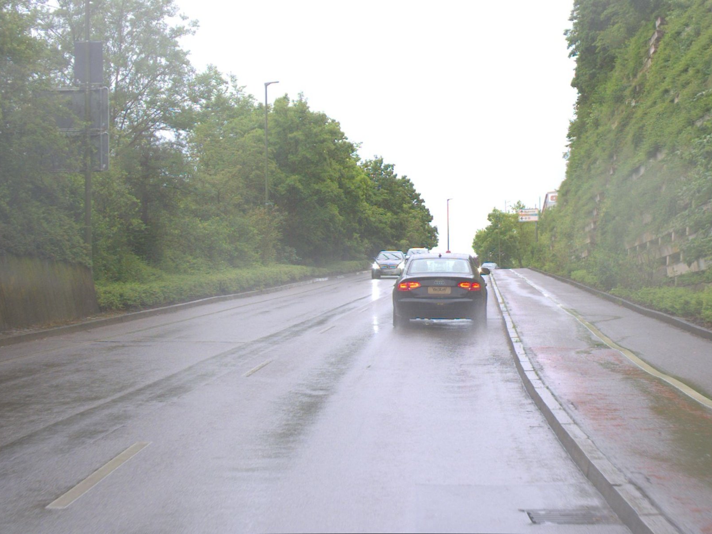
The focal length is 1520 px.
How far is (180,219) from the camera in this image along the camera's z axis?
42.0 m

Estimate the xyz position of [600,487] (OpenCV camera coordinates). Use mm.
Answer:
(1546, 1383, 9635)

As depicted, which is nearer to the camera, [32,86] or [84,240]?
[32,86]

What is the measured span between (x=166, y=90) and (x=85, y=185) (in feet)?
33.3

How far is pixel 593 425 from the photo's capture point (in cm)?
1206

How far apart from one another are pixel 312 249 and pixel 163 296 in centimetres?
3841

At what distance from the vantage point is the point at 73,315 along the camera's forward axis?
27838 mm

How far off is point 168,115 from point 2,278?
16004 millimetres

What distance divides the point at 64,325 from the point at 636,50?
55730 mm

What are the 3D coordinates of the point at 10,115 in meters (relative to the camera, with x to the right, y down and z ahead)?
(-5.87, -2.55, 25.96)

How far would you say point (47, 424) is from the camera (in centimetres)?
1292

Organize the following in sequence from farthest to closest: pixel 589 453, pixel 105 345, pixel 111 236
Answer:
pixel 111 236, pixel 105 345, pixel 589 453

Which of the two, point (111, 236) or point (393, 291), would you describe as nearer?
point (393, 291)

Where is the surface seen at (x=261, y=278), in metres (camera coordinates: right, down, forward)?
(-3.07, 0.39, 49.54)

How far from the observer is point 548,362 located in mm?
18150

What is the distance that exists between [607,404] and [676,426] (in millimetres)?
1934

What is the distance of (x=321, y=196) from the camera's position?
70.4 metres

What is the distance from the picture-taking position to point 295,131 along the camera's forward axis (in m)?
70.7

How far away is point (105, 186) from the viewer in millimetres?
34062

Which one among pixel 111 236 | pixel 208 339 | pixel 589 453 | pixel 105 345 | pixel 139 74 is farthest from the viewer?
pixel 139 74

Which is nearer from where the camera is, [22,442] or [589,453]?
[589,453]

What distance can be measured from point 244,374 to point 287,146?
53138mm

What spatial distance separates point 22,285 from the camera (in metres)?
25.3
